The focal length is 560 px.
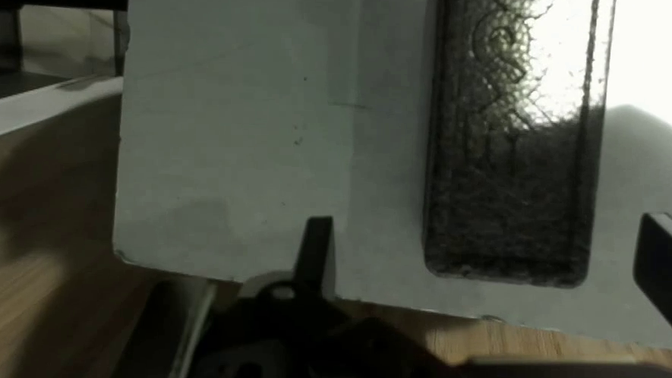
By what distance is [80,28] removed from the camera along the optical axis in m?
1.243

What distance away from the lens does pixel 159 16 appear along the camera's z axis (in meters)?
0.210

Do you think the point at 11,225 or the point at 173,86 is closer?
the point at 173,86

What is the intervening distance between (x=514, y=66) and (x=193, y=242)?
0.422 feet

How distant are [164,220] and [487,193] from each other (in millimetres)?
118

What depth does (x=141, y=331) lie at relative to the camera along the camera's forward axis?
105mm

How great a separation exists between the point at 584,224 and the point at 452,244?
0.041 metres

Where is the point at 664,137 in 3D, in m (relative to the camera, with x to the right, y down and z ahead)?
(0.111, -0.018, 0.179)

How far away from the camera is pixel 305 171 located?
0.203 meters

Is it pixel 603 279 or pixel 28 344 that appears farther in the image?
pixel 28 344

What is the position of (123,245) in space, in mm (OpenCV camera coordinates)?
(-78, 21, 216)

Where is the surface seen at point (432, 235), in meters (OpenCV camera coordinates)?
(0.031, 0.015, 0.175)

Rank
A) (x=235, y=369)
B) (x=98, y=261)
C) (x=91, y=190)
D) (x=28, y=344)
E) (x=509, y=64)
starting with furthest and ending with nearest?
(x=91, y=190)
(x=98, y=261)
(x=28, y=344)
(x=509, y=64)
(x=235, y=369)

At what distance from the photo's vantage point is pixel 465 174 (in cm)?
17.1

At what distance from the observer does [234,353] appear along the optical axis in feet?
0.381

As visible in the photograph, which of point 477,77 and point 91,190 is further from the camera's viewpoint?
point 91,190

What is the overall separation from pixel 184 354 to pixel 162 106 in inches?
5.30

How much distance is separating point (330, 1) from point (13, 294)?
1.320 ft

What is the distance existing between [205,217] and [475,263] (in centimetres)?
10.0

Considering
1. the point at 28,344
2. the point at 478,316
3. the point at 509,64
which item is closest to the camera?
the point at 509,64

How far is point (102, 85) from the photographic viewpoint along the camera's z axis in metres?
1.137

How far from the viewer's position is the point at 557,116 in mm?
164

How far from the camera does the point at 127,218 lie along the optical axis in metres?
0.216
